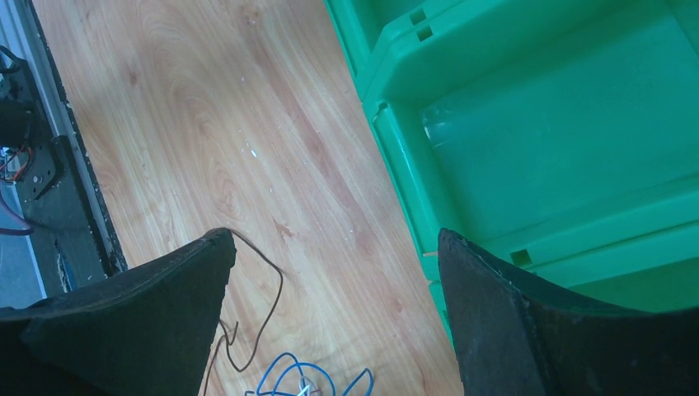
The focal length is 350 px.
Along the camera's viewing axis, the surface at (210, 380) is 33.1 cm out.
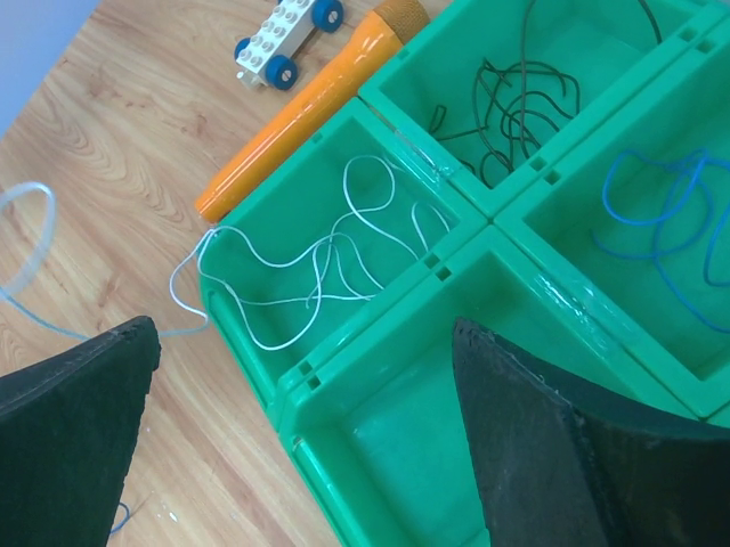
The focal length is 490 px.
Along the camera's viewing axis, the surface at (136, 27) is 54.0 cm out.
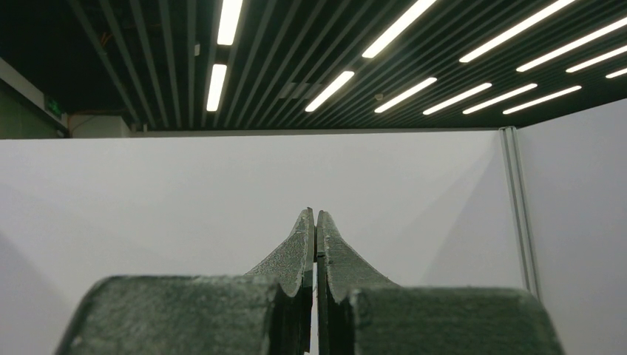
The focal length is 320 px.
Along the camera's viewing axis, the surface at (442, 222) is 80.8 cm out.
